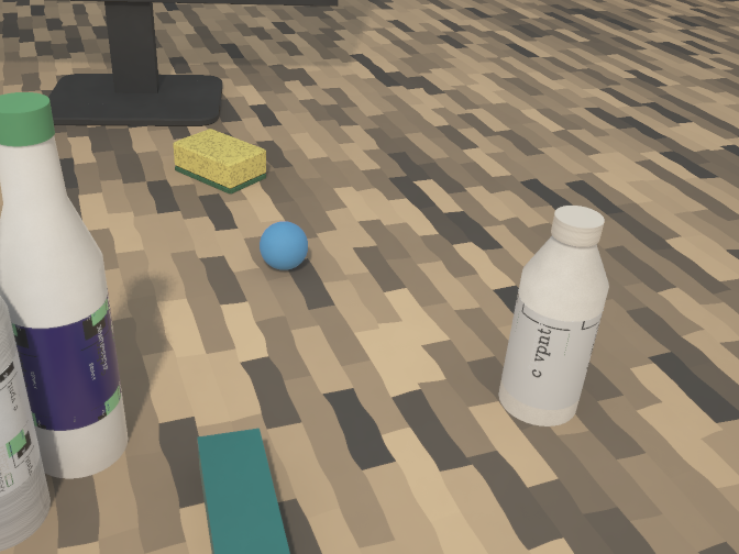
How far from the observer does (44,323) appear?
421 millimetres

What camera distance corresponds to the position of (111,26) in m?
0.980

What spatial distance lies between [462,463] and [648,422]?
14.3 centimetres

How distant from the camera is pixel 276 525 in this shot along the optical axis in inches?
16.96

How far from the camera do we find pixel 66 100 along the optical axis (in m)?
0.993

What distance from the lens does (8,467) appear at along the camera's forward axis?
1.356 ft

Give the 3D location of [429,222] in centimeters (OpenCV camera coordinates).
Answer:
(6.0, -5.4, 79.4)

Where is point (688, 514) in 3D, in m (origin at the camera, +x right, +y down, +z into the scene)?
(0.195, 0.146, 0.494)

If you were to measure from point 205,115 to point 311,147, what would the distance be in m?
0.149

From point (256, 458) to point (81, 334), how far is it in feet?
0.412

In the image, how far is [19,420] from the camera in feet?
1.350

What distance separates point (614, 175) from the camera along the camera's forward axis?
3.008ft

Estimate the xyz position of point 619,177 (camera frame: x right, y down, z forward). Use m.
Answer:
(0.284, -0.113, 0.913)

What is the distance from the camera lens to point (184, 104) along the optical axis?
1.002 meters

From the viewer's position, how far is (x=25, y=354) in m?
0.433

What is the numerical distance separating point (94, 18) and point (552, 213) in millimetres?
933
